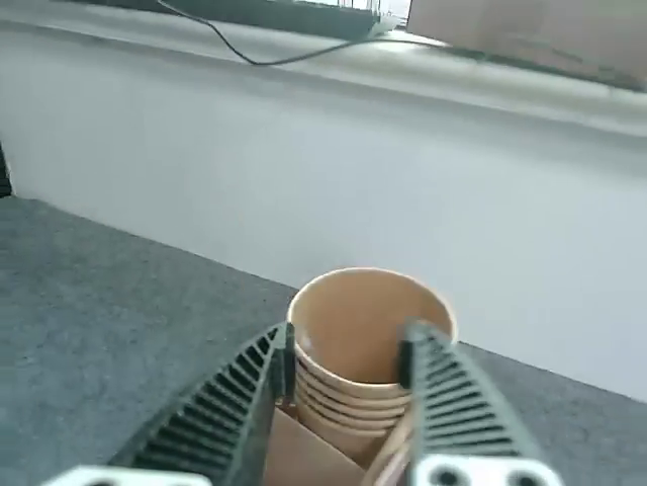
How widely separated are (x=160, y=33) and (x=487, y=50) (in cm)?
31.7

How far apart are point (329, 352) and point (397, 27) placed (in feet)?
0.929

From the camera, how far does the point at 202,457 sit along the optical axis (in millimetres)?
80

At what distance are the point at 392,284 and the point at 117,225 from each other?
51.1 centimetres

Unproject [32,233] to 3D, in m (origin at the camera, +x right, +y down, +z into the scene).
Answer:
(-0.386, -0.013, 0.583)

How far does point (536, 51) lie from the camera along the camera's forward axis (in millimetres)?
334

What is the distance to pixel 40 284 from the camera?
49.4 cm

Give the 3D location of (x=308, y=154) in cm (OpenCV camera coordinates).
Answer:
(-2.8, -9.0, 46.1)

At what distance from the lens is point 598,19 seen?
1.006 feet

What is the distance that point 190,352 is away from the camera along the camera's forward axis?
0.422 metres

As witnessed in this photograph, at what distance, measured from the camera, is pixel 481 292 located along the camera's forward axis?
44.5 cm

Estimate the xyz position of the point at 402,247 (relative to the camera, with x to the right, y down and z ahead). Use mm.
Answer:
(67, 4, 460)

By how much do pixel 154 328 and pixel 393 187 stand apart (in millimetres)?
270

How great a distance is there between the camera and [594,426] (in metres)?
0.391

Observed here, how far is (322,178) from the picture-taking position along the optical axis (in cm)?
46.6

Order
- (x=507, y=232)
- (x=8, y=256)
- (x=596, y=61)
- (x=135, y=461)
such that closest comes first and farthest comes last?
(x=135, y=461)
(x=596, y=61)
(x=507, y=232)
(x=8, y=256)

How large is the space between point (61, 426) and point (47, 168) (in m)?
0.418

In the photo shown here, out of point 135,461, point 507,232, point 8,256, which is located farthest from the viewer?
point 8,256

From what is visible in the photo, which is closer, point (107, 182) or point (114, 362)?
point (114, 362)

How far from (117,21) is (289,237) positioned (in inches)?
11.22

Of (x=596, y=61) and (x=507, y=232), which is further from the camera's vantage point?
(x=507, y=232)

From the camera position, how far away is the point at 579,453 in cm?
36.7

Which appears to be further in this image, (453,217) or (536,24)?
(453,217)
